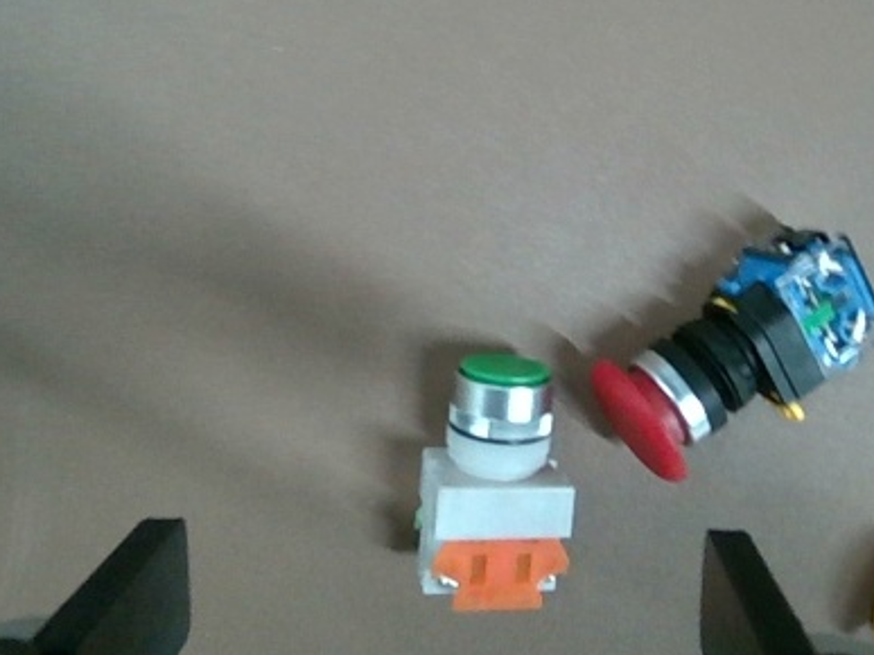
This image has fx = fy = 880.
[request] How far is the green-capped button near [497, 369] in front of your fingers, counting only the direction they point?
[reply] The green-capped button near [497, 369]: 66 mm.
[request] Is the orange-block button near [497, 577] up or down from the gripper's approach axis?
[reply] Shift down.
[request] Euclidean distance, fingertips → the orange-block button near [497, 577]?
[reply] The gap is 66 mm.
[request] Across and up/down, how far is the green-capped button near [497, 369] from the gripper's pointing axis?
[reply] It's 9 mm to the right and 25 mm up.
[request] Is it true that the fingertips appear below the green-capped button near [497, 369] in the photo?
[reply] Yes.
